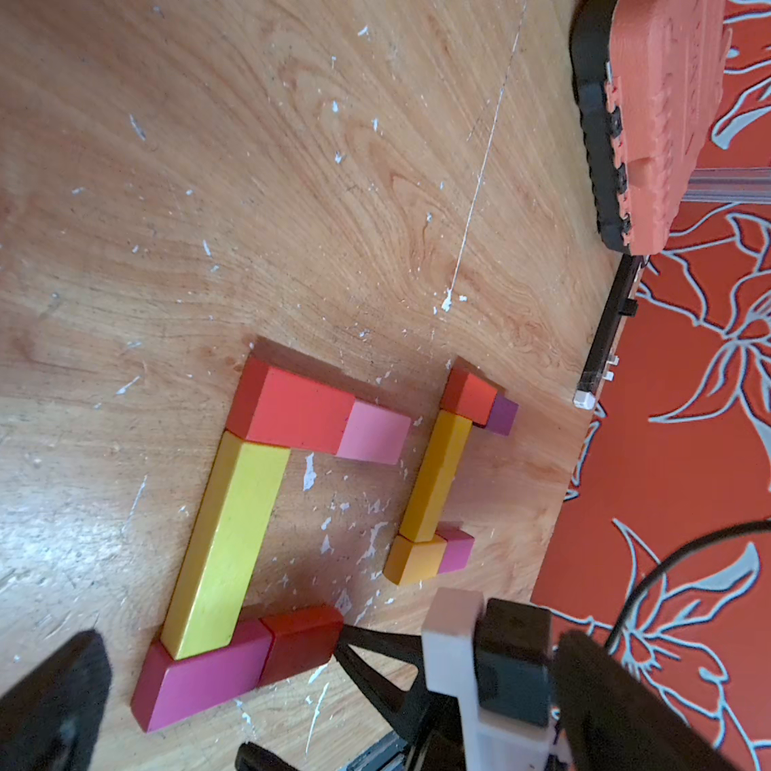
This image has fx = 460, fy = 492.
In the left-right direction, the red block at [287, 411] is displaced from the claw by 0.017 m left.
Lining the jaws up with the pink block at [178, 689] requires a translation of 0.063 m left and 0.101 m down.
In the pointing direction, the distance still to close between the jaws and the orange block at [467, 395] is 0.224 m.
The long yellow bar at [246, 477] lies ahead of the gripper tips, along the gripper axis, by 0.092 m.
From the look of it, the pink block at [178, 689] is 0.191 m from the camera.
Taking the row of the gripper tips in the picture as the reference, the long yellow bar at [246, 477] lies above it.
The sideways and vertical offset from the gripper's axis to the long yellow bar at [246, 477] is 0.034 m left and 0.026 m down.
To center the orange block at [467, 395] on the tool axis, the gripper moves 0.098 m right and 0.057 m down.
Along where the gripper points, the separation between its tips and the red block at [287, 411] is 0.108 m.
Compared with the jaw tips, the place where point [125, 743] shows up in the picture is lower.
